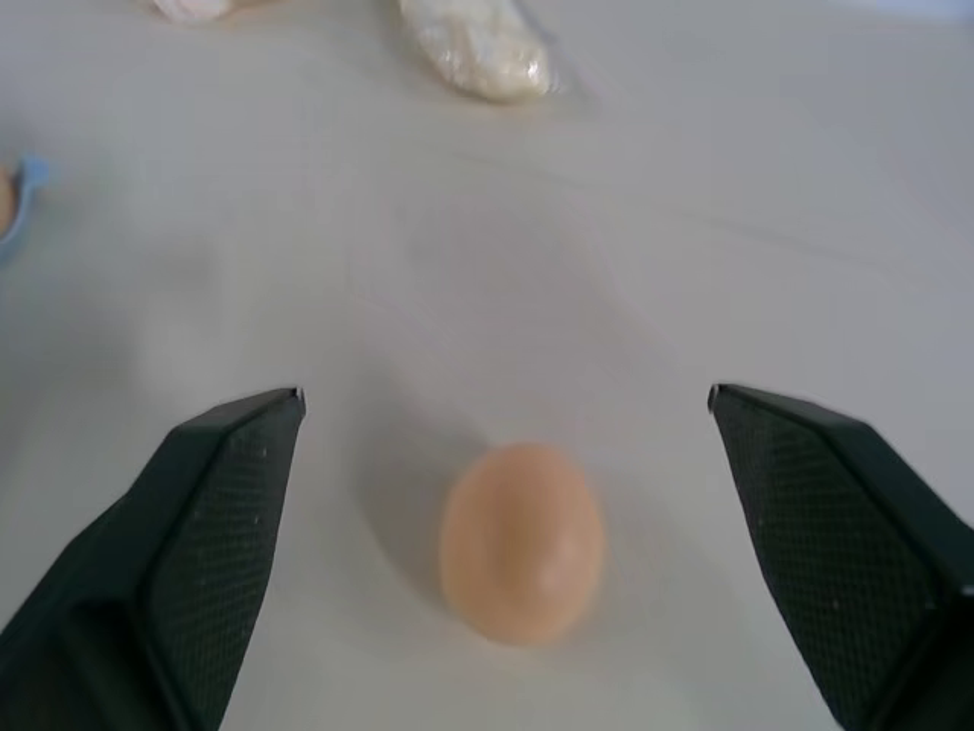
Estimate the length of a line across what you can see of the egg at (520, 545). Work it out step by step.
Physical size ~ 4.0 cm
Opposite edges: (440, 545), (603, 545)
Size in pixels = 603 - 440 = 163 px
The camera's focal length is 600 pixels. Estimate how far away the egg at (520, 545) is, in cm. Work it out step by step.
Distance = focal length * physical size / size in pixels = 600 * 4.0 / 163 = 14.7 cm
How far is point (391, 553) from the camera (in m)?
0.15
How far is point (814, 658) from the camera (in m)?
0.07
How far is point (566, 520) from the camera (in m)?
0.14
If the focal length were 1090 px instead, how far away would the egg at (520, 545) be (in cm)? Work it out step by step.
Distance = focal length * physical size / size in pixels = 1090 * 4.0 / 163 = 26.7 cm
